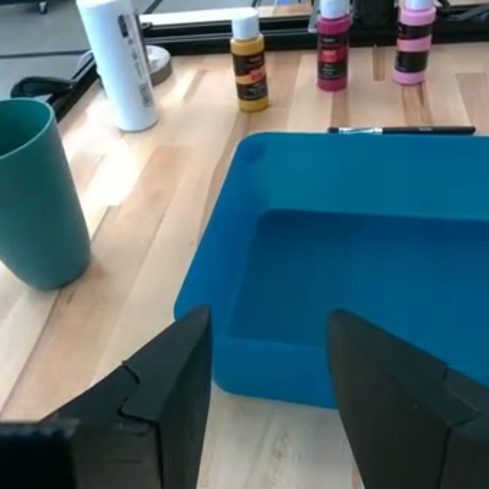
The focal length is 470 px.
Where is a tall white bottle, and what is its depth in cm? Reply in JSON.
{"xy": [104, 7], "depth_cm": 42.6}
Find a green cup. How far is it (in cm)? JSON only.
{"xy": [2, 175], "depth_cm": 28.1}
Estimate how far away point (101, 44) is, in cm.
44.8
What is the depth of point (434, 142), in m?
0.319
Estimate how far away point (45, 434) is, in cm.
3.5
